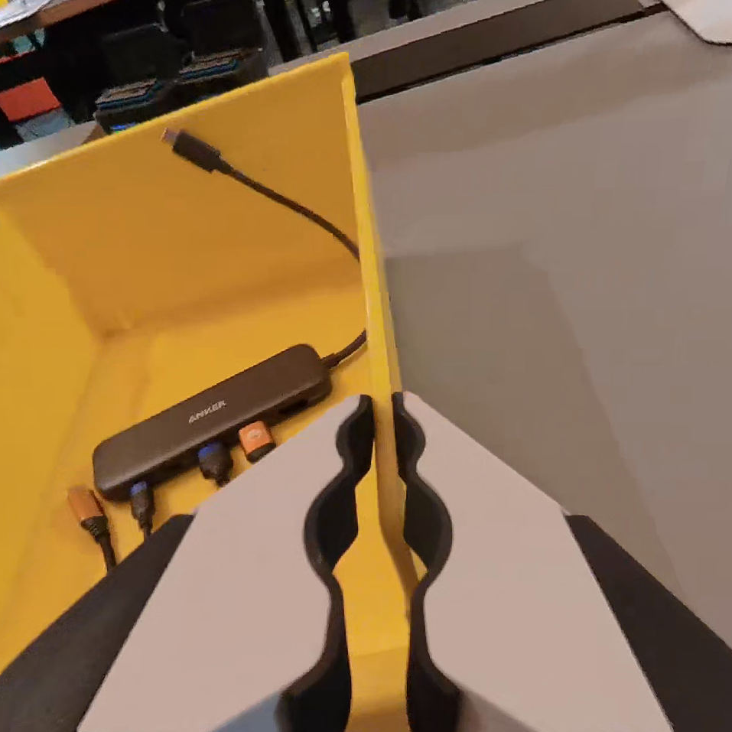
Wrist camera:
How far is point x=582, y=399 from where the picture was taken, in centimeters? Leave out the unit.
25.6
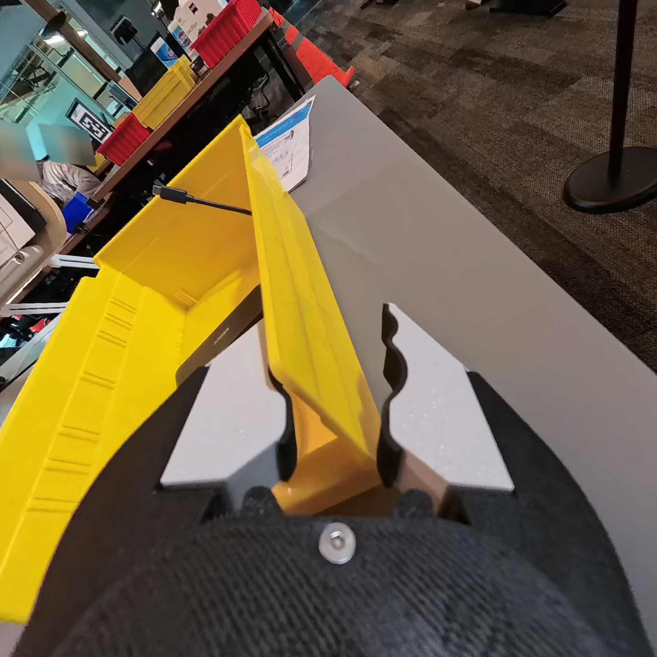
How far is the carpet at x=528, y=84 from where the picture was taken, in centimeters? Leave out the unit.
134.6
